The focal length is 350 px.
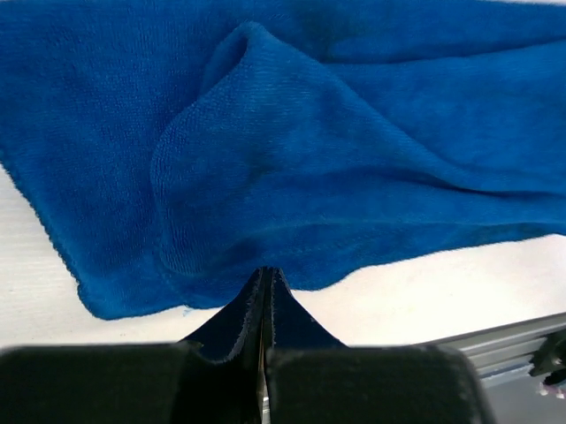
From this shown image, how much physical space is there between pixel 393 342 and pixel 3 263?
256 mm

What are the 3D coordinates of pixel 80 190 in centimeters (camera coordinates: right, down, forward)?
(-7.8, -0.9, 12.8)

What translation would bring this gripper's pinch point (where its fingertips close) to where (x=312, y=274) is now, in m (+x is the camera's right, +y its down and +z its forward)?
(0.021, 0.008, 0.038)

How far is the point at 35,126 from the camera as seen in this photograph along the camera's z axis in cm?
11.2

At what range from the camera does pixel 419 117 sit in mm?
152

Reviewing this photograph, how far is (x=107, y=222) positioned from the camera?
5.48 inches

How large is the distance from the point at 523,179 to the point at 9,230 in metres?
0.246

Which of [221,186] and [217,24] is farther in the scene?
[221,186]

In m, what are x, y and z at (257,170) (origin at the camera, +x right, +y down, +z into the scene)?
(-0.013, -0.018, 0.142)

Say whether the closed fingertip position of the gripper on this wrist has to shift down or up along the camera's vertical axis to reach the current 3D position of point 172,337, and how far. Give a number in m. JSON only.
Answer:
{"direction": "down", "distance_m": 0.046}

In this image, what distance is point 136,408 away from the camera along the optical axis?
3.0cm

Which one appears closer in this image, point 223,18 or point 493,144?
point 223,18

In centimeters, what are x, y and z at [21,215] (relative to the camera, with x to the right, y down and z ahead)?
(-10.4, 0.0, 13.3)

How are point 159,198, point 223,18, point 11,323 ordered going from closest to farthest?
point 223,18 < point 159,198 < point 11,323

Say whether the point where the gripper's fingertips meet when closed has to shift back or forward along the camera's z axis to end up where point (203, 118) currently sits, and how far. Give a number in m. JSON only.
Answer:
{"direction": "back", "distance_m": 0.026}

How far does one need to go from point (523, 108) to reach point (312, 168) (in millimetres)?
107

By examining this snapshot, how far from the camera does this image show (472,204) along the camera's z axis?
0.590 feet

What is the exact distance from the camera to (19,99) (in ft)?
0.350

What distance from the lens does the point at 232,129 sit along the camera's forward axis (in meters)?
0.126

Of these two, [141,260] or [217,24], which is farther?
[141,260]

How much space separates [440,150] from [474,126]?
0.019 meters

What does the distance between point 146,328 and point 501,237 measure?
22.2 cm

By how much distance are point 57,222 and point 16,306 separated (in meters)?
0.057

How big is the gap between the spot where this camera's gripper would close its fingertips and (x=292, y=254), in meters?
0.029

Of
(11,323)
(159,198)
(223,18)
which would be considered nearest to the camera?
(223,18)

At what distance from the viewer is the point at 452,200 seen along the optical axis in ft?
0.573

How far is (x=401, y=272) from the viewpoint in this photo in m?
0.224
